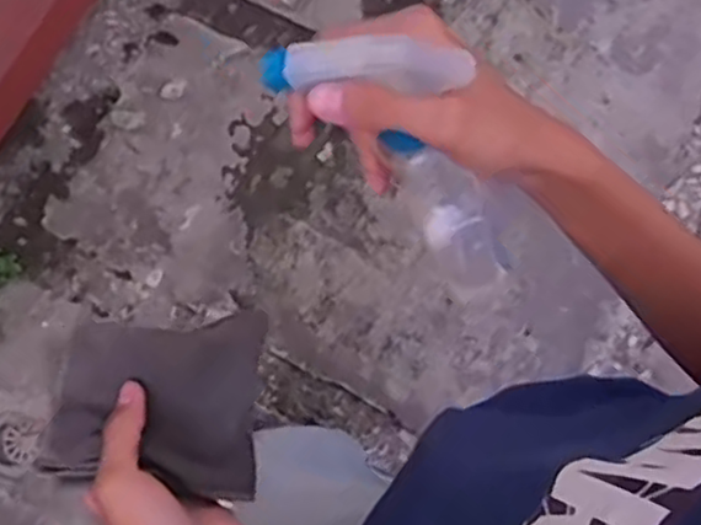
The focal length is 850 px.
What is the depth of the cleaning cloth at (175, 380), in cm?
46.3
